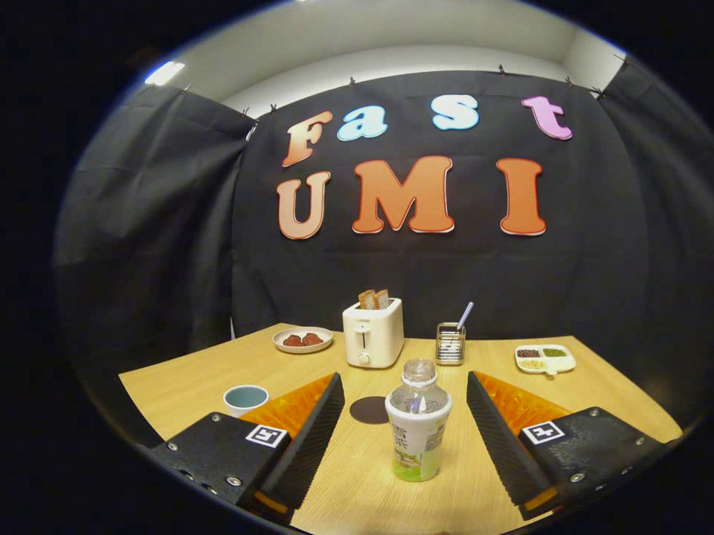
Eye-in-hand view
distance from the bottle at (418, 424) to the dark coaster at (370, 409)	22.7 centimeters
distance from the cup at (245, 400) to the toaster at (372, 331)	32.9 centimeters
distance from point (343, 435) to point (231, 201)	134.1 centimeters
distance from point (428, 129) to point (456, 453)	104.8 centimeters
